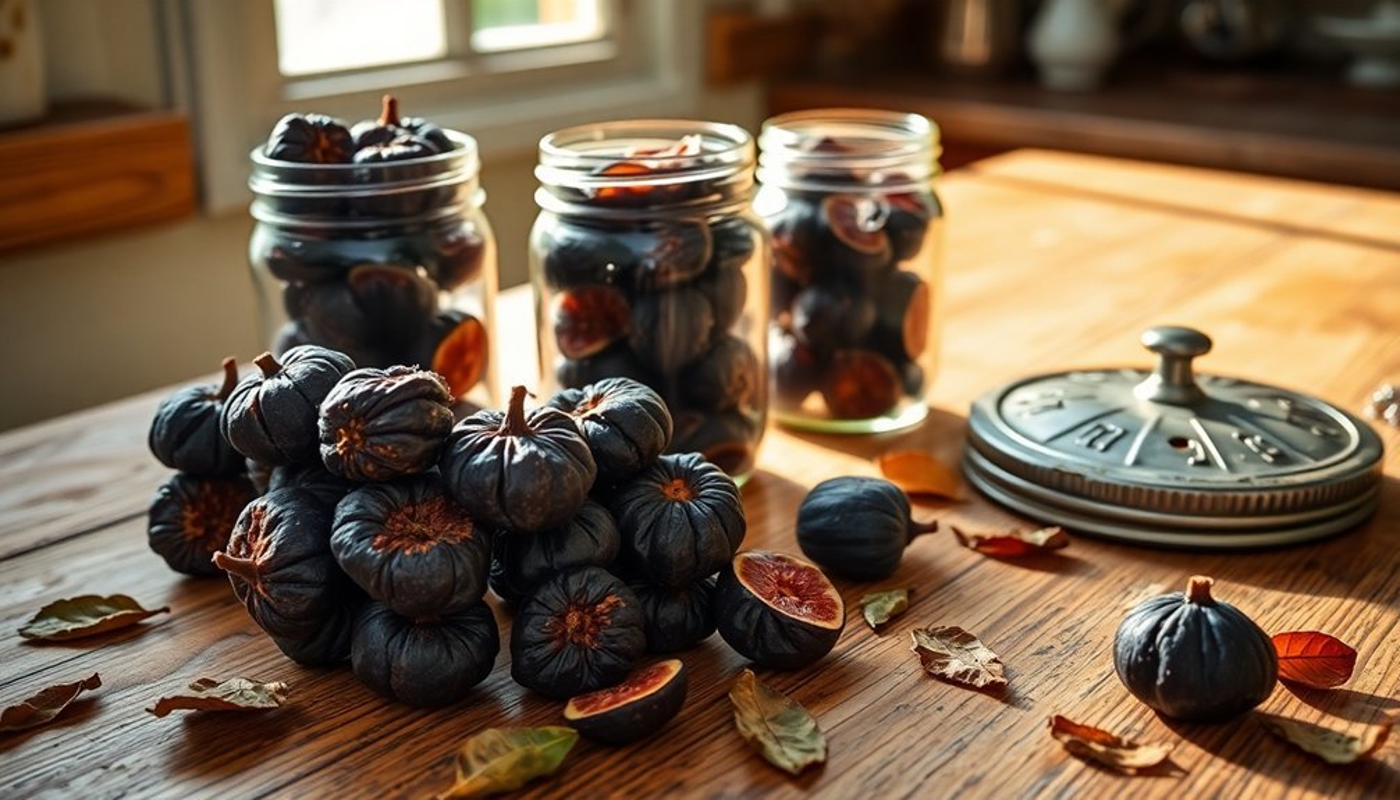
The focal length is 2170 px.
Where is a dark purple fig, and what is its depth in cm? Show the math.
Location: (412, 547)
Endpoints: (336, 507), (484, 586)
Apparent span = √((484 − 336)² + (586 − 507)²) = 168 px
Actual span ≈ 5.0 cm
Distance from the camera = focal length × actual span ÷ apparent span = 2170 × 5.0 ÷ 168 = 64.6 cm
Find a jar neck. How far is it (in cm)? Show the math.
Location: (647, 169)
Endpoints: (535, 174), (753, 166)
Apparent span = √((753 − 535)² + (174 − 166)²) = 218 px
Actual span ≈ 7.9 cm
Distance from the camera = focal length × actual span ÷ apparent span = 2170 × 7.9 ÷ 218 = 78.6 cm
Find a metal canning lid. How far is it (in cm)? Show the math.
Location: (1173, 454)
Endpoints: (967, 433), (1379, 475)
Apparent span = √((1379 − 967)² + (475 − 433)²) = 414 px
Actual span ≈ 15.0 cm
Distance from the camera = focal length × actual span ÷ apparent span = 2170 × 15.0 ÷ 414 = 78.6 cm
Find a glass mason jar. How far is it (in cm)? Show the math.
Location: (657, 274)
Endpoints: (607, 123), (741, 479)
Apparent span = √((741 − 607)² + (479 − 123)²) = 380 px
Actual span ≈ 13.7 cm
Distance from the camera = focal length × actual span ÷ apparent span = 2170 × 13.7 ÷ 380 = 78.2 cm
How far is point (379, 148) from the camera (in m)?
0.79
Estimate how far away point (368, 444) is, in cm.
64.2
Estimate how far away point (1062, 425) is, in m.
0.81
